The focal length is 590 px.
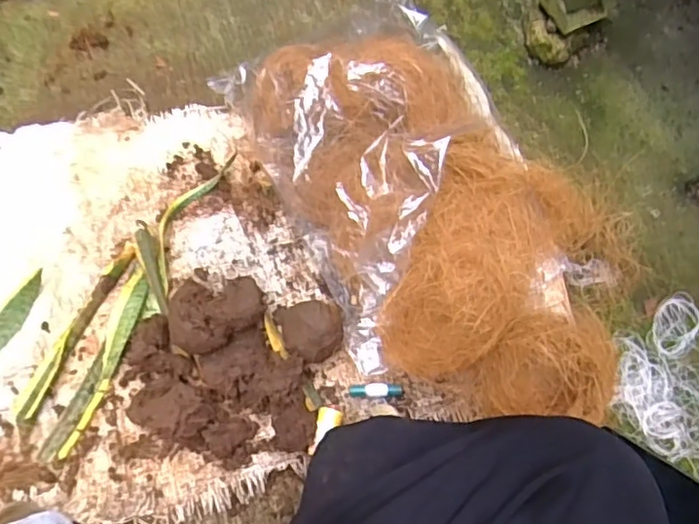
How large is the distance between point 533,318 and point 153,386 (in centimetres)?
41.9

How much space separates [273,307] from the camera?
0.72m

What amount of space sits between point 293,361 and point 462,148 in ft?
1.00

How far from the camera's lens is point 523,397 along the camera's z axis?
62.4 centimetres

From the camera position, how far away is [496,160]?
2.170 feet

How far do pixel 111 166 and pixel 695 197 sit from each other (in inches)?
30.76

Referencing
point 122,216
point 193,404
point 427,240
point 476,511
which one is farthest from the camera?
point 122,216

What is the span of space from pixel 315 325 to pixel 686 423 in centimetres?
42.6

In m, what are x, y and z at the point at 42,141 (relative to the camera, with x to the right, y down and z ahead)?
(-0.412, -0.163, 0.830)

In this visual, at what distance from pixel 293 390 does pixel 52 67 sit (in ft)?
2.01

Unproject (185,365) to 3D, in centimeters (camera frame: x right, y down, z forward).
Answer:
(-18.2, 11.6, 67.7)

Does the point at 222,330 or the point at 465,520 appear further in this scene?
the point at 222,330

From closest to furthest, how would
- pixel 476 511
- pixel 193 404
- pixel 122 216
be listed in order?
pixel 476 511, pixel 193 404, pixel 122 216

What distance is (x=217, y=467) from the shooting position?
25.43 inches

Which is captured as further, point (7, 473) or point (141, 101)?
point (141, 101)

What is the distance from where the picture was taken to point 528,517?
0.36 meters

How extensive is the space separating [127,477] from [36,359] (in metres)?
0.18

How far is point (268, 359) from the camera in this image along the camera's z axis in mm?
663

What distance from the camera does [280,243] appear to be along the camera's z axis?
2.452 feet

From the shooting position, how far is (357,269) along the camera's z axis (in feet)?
2.15

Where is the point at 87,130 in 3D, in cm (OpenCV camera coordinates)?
(-35.5, -18.0, 83.2)

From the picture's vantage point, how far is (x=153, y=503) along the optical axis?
637mm

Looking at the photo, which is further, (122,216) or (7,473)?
(122,216)
